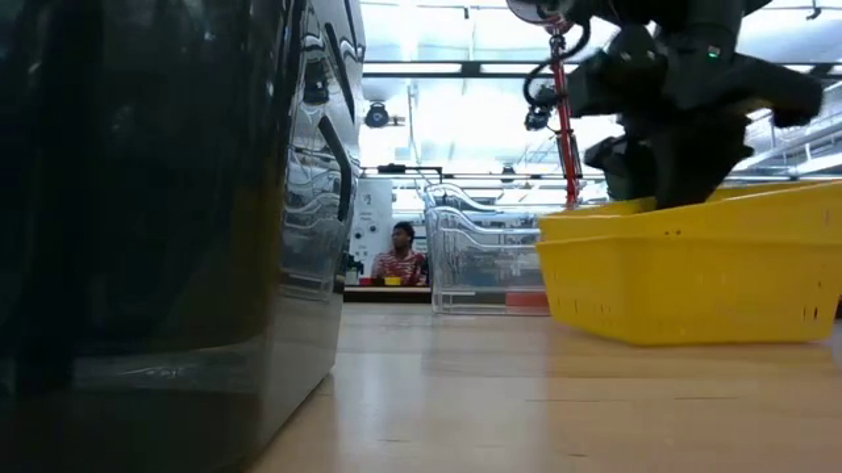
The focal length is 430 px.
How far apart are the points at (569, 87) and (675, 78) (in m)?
0.070
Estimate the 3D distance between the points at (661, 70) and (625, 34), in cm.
4.1
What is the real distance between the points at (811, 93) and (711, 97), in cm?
4.9
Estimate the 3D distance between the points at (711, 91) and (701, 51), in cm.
8.2
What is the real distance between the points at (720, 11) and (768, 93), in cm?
11.1
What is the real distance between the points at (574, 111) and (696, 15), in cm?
10.2
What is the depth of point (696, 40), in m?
0.299
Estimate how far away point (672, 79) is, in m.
0.293
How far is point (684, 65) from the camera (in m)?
0.300
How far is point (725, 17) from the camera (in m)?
0.299
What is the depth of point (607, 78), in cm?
29.2
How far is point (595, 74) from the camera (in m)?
0.291
